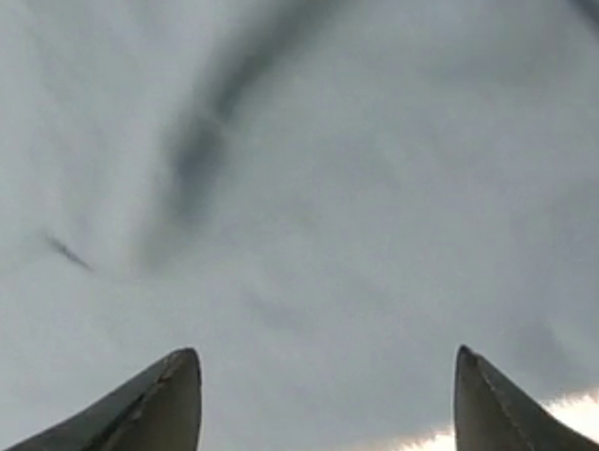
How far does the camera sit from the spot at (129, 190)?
12.1 inches
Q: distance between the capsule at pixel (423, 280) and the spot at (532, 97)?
no capsule in view
